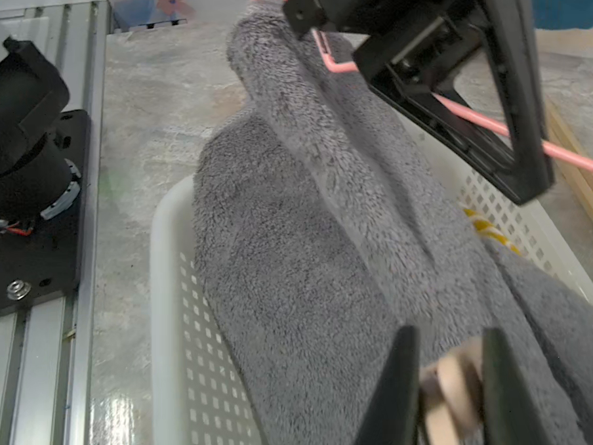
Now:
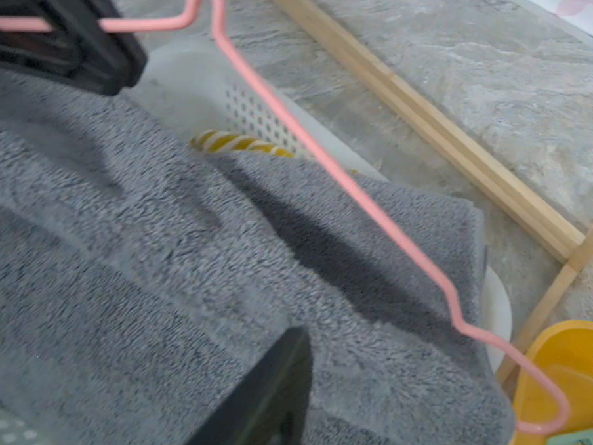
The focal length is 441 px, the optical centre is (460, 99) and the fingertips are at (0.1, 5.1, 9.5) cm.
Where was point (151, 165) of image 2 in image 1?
[456, 244]
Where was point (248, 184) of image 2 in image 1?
[511, 288]
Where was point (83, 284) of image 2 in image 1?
[356, 315]
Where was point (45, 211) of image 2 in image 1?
[382, 257]
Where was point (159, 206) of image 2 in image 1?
[461, 292]
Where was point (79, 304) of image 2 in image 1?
[350, 333]
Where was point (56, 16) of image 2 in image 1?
[518, 127]
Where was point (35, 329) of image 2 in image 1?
[312, 338]
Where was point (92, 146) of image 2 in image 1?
[406, 198]
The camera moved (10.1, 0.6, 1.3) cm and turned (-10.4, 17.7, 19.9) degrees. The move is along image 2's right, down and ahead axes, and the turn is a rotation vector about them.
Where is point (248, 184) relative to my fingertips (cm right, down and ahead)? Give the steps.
In image 1: (511, 288)
Lens distortion: small
Without the rotation = (511, 288) rotated by (10.4, -17.7, -19.9) degrees = (422, 196)
Parallax in x = 422 - 248 = 174 px
Pixels from centre = 422 - 460 = -38 px
Depth = (focal length × move right - pixels from centre × move ahead) / parallax = (441 × 10.1 - (-38) × 1.3) / 174 = (4454.1 - (-49.4)) / 174 = 4503.5 / 174 = 25.9 cm
Right of the camera ≈ -12.4 cm
Down from the camera ≈ 4.6 cm
From the fingertips = (right, down, depth) - fingertips = (-12.4, 4.6, 25.9) - (0.1, 5.1, 9.5) = (-12.5, -0.5, 16.4) cm
Between the fingers? no
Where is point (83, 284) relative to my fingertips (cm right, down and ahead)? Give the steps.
In image 1: (356, 315)
Lens distortion: small
Without the rotation = (356, 315) rotated by (10.4, -17.7, -19.9) degrees = (286, 285)
Parallax in x = 286 - 83 = 203 px
Pixels from centre = 286 - 460 = -174 px
Depth = (focal length × move right - pixels from centre × move ahead) / parallax = (441 × 10.1 - (-174) × 1.3) / 203 = (4454.1 - (-226.2)) / 203 = 4680.3 / 203 = 23.1 cm
Right of the camera ≈ -19.7 cm
Down from the camera ≈ 9.1 cm
From the fingertips = (right, down, depth) - fingertips = (-19.7, 9.1, 23.1) - (0.1, 5.1, 9.5) = (-19.8, 4.0, 13.6) cm
Between the fingers? no
